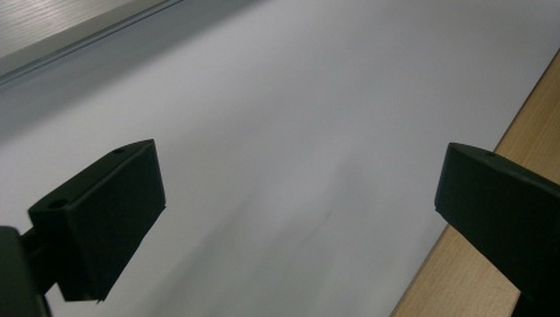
Operator: Which is nearest the camera out of the surface at (509, 173) and the white tabletop at (297, 99)?
A) the white tabletop at (297, 99)
B) the surface at (509, 173)
Robot: B
Operator: What depth would a depth sensor at the camera report for the surface at (506, 90)?
A) 41.5cm
B) 19.2cm
Robot: B
Operator: Which is more close to camera, the surface at (254, 239) or the surface at (546, 250)?
A) the surface at (546, 250)
B) the surface at (254, 239)
Robot: A
Operator: Please report the distance between the lens and the surface at (374, 126).
A) 8.1cm
B) 16.8cm
Robot: B
Operator: Would you say the surface at (107, 134) sits under 30cm away from the camera?
A) No
B) Yes
Robot: B
Operator: is the camera less than 3cm away from the surface at (81, 223)
A) No
B) Yes
Robot: A
